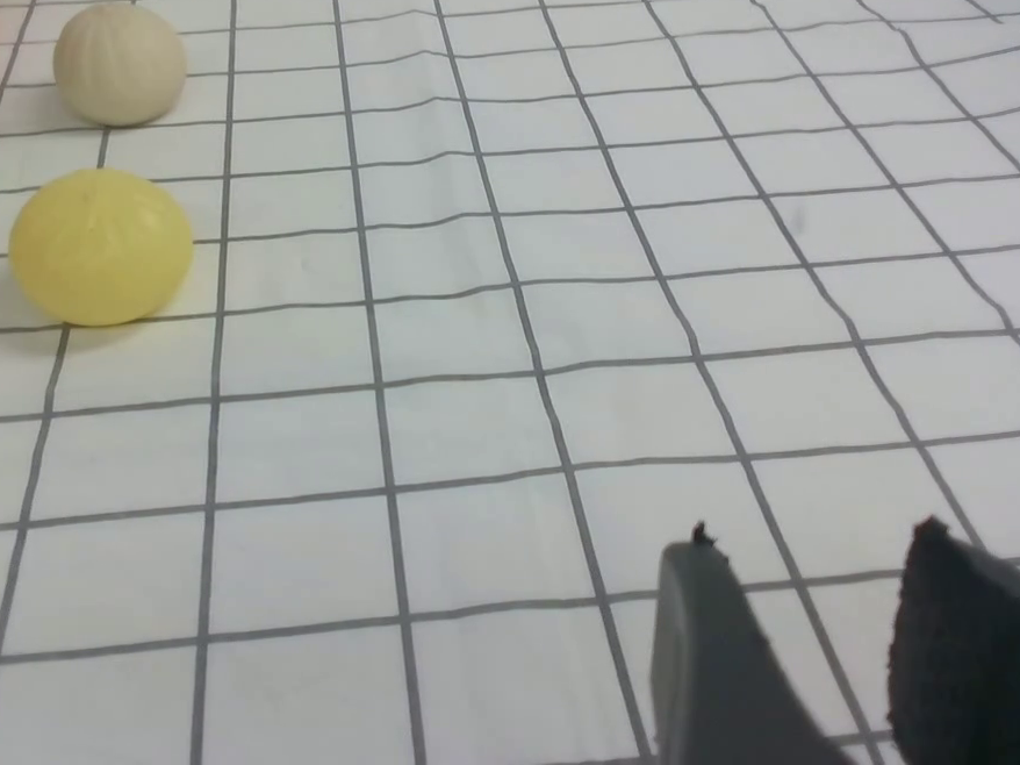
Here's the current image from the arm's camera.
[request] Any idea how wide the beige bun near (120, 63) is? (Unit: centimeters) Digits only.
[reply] 5.2
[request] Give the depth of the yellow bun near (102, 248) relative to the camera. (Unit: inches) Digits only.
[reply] 12.5
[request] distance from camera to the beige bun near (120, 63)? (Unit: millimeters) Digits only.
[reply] 411
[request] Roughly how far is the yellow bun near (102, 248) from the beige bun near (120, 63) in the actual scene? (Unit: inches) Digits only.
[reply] 5.0
